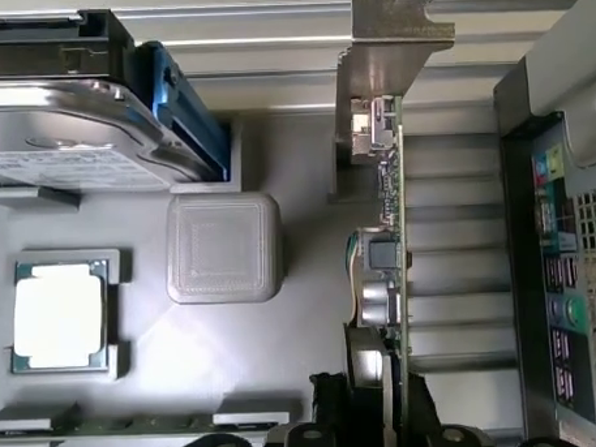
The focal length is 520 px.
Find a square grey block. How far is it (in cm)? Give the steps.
Position in the image: (223, 249)
Edge pixels: (167, 249), (282, 246)
Apparent size = √((282 − 167)² + (249 − 246)²) = 115 px
True size ≈ 3.0 cm
Depth = focal length × true size / apparent size = 520 × 3.0 / 115 = 13.6 cm
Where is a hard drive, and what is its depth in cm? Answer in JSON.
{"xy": [44, 129], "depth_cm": 15.2}
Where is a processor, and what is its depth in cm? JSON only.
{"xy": [63, 314], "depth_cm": 25.1}
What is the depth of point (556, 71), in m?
0.208
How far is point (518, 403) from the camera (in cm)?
26.7
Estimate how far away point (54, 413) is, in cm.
24.7
